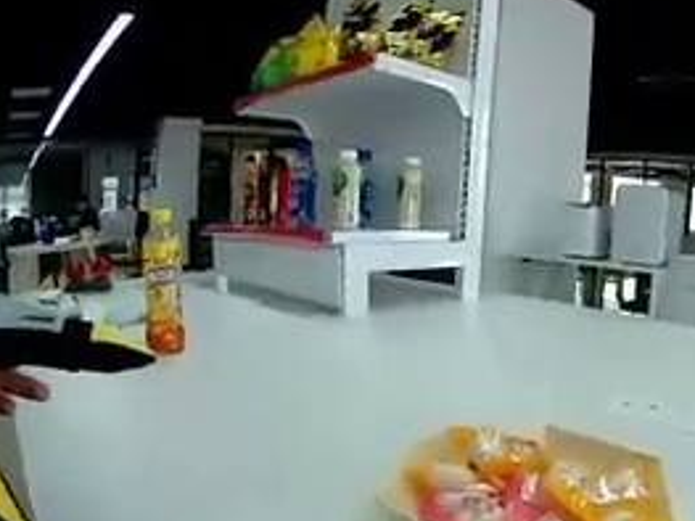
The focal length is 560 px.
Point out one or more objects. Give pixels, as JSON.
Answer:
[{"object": "marshmallows", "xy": [516, 495]}]

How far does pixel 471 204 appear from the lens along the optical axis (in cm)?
130.2

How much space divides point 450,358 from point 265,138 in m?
6.795

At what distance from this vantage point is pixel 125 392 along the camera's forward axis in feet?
2.209

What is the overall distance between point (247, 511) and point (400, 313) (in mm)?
818

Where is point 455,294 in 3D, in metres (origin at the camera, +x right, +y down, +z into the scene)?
(0.282, 0.089, 1.427)

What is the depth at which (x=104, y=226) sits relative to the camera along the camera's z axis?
660.8cm

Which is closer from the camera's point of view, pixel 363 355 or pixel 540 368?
pixel 540 368

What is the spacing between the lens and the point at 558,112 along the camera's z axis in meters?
3.337

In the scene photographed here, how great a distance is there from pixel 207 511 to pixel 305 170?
3.646ft

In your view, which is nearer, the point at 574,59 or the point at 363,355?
the point at 363,355

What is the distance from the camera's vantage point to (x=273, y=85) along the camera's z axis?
147.2 centimetres

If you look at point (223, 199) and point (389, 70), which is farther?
point (223, 199)

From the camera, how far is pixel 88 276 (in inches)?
61.42

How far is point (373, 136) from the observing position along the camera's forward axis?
148.8 centimetres

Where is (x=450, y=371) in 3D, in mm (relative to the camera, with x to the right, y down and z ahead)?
(139, 151, 739)

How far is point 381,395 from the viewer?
64.5 cm

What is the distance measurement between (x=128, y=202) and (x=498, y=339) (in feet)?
23.511
